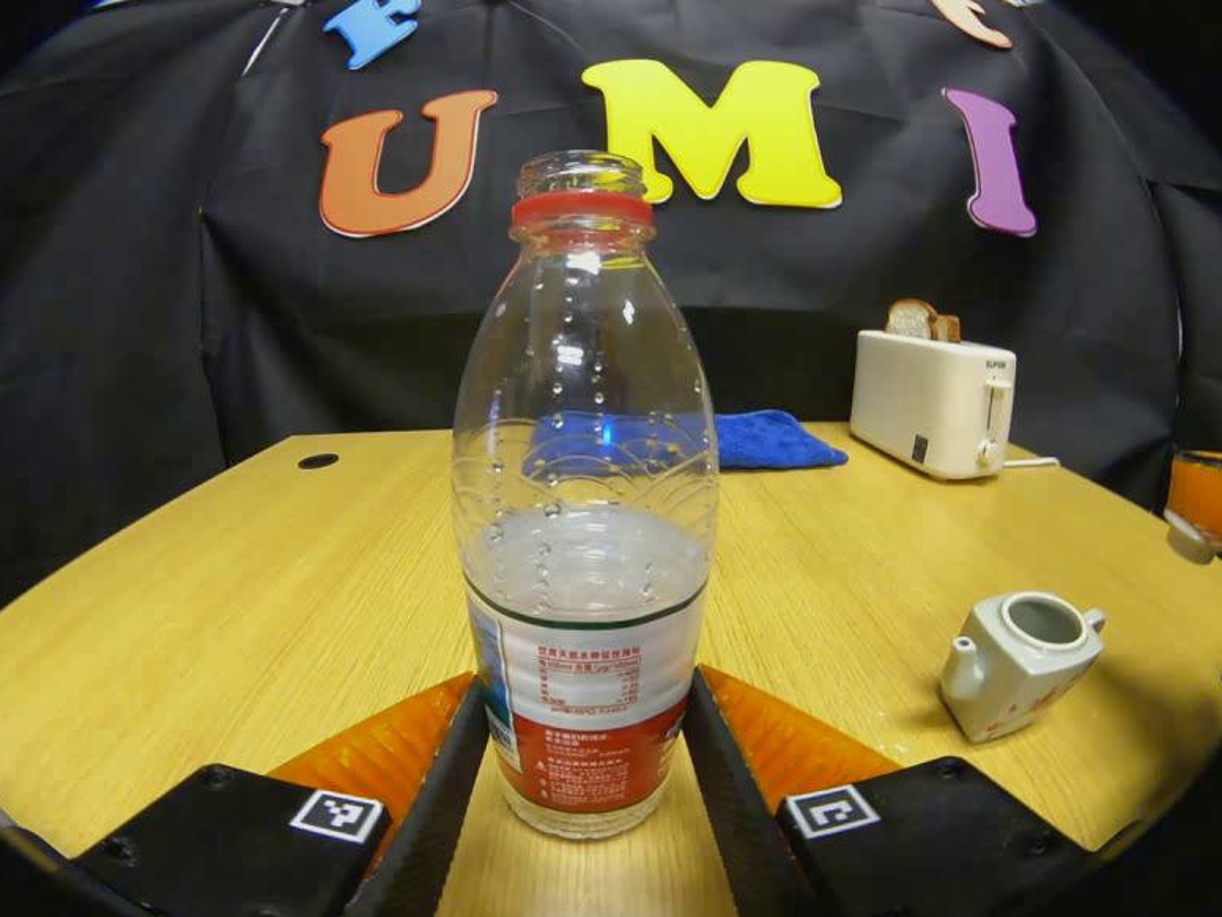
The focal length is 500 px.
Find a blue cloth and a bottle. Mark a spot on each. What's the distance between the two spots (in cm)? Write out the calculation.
Blue cloth: at (766, 443), depth ≈ 49.6 cm
Bottle: at (585, 407), depth ≈ 9.1 cm
Difference in the image plane ≈ 18.2 cm
Depth difference = 49.6 − 9.1 = 40.5 cm
Total distance = √(difference in the image plane² + depth difference²) = √(18.2² + 40.5²) = 44.4 cm
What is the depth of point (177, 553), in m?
0.317
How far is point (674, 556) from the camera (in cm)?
10.1
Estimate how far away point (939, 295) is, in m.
0.548
